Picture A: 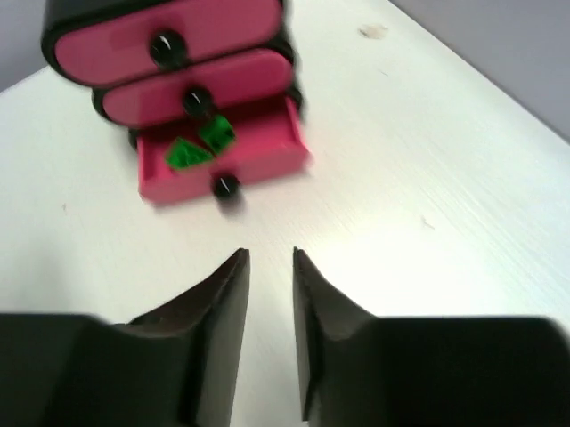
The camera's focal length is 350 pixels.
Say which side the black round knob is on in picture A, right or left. left
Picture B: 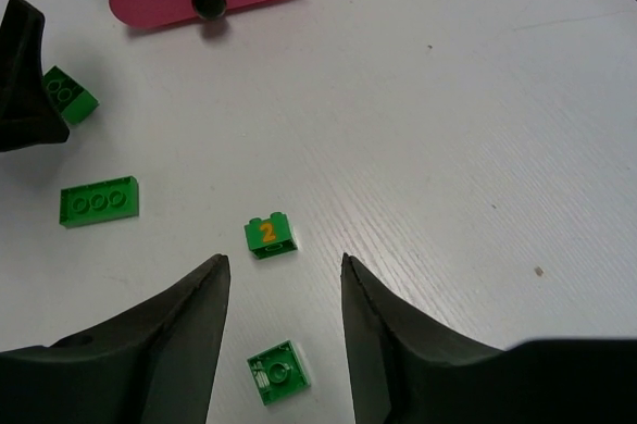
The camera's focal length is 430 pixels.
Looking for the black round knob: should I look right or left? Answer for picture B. left
